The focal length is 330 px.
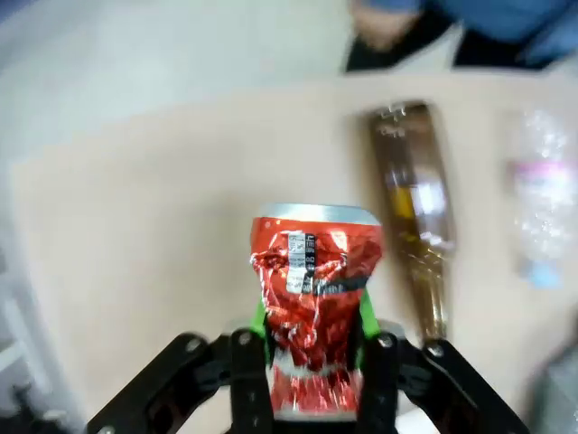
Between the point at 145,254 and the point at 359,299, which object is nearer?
the point at 359,299

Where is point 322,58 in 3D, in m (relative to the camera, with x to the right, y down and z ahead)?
(0.115, -0.555, 1.017)

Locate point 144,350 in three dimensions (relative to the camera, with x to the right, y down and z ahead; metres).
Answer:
(-0.122, 0.108, 0.243)

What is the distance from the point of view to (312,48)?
3.302ft

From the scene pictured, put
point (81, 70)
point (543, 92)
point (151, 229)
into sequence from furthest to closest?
point (81, 70) → point (543, 92) → point (151, 229)

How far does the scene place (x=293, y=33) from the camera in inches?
39.51

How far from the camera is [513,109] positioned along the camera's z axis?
0.848ft

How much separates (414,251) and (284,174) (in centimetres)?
11.0

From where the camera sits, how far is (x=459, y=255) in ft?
0.871

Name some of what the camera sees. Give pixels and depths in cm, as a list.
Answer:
- tan tabletop (136, 227): 23.5 cm
- crumpled red metal can (316, 272): 12.0 cm

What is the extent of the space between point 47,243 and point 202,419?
8.14 inches

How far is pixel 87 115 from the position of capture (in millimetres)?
940

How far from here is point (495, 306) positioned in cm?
27.6

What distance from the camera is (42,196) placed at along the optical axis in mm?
224

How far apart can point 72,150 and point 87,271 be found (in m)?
0.100

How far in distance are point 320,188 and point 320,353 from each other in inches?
5.74

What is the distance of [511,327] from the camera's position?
0.282 m

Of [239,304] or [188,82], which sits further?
[188,82]
